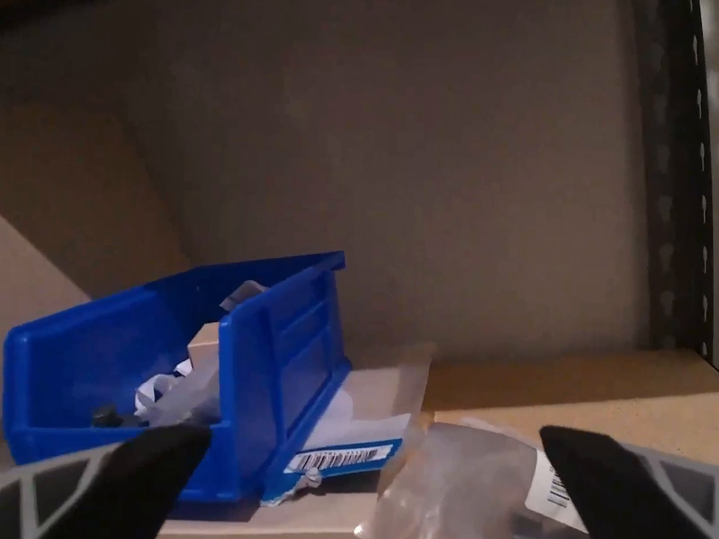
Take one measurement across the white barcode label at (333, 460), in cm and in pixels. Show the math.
True span ≈ 4.8 cm
Edge pixels: (286, 467), (394, 452)
Span in the image = √((394 - 286)² + (467 - 452)²) = 109 px
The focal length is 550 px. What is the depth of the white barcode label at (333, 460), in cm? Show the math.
Depth = focal length × true span / span in the image = 550 × 4.8 / 109 = 24.2 cm
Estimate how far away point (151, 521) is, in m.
0.092
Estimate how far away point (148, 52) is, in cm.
45.7
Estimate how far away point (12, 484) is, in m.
0.075
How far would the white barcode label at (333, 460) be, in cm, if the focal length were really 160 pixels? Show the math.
Depth = focal length × true span / span in the image = 160 × 4.8 / 109 = 7.0 cm
